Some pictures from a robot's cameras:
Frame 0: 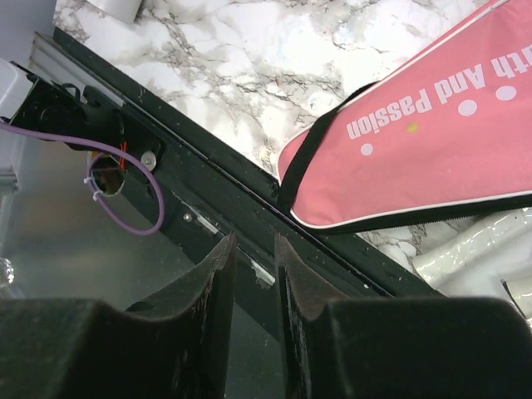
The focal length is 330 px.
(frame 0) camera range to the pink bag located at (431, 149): 25.1 centimeters
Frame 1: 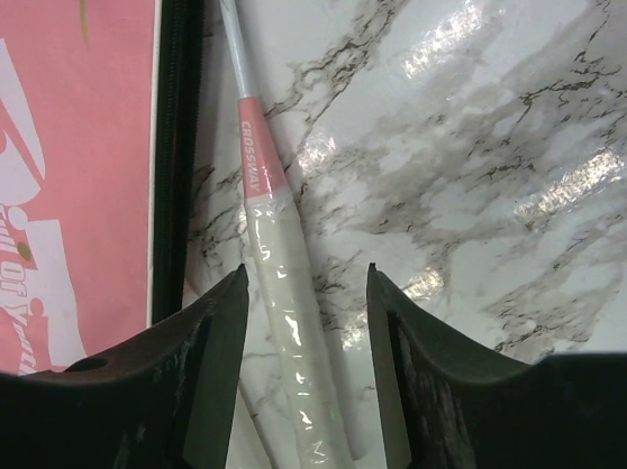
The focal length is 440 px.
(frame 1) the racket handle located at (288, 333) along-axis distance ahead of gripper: 1.8 centimeters
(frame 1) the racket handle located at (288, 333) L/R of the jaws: left
